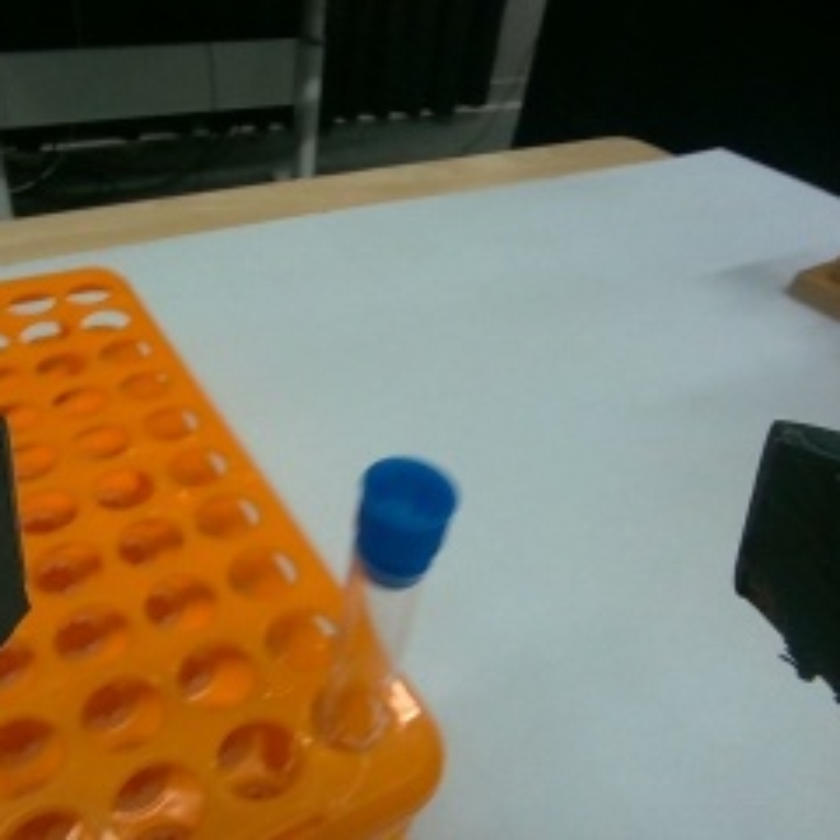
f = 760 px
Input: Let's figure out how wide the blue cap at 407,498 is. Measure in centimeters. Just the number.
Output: 1.4
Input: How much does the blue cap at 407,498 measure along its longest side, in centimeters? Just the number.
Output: 2.2
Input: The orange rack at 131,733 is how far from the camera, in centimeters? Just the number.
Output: 16.7
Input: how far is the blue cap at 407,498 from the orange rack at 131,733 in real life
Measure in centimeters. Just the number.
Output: 8.9
